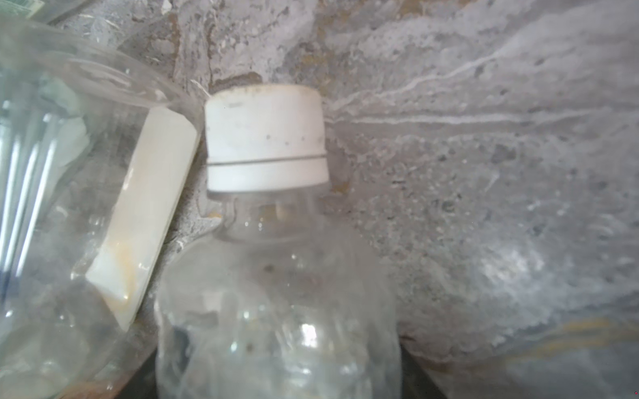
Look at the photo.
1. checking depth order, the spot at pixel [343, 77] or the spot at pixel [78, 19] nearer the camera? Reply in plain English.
Comparing the spot at pixel [343, 77] and the spot at pixel [78, 19], the smaller distance from the camera belongs to the spot at pixel [343, 77].
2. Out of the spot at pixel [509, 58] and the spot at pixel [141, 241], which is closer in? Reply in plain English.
Looking at the spot at pixel [509, 58] and the spot at pixel [141, 241], the camera sits closer to the spot at pixel [509, 58].
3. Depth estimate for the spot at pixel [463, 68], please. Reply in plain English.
The estimated depth of the spot at pixel [463, 68] from the camera is 8.5 cm.
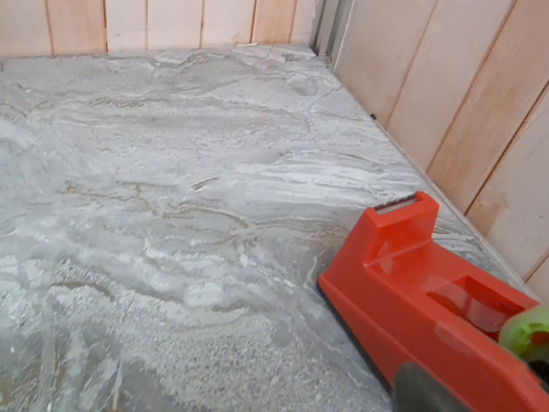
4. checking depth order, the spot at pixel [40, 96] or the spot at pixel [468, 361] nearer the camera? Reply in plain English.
Comparing the spot at pixel [40, 96] and the spot at pixel [468, 361], the smaller distance from the camera belongs to the spot at pixel [468, 361].
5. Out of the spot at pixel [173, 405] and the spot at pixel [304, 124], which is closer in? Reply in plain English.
Looking at the spot at pixel [173, 405] and the spot at pixel [304, 124], the camera sits closer to the spot at pixel [173, 405].
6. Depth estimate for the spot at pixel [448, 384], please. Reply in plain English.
The estimated depth of the spot at pixel [448, 384] from the camera is 21.3 cm.
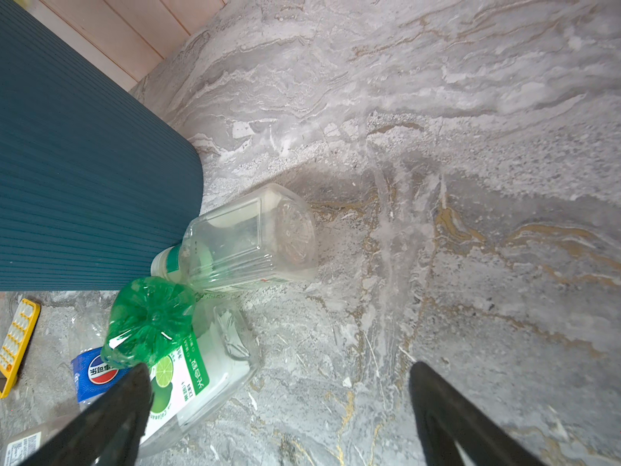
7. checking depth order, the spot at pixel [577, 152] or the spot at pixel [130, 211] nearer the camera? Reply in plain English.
Comparing the spot at pixel [577, 152] and the spot at pixel [130, 211], the smaller distance from the camera belongs to the spot at pixel [577, 152].
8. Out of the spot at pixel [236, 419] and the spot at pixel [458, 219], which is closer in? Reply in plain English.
Looking at the spot at pixel [236, 419] and the spot at pixel [458, 219], the camera sits closer to the spot at pixel [458, 219].
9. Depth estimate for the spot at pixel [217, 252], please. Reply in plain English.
The estimated depth of the spot at pixel [217, 252] from the camera is 17.7 cm.
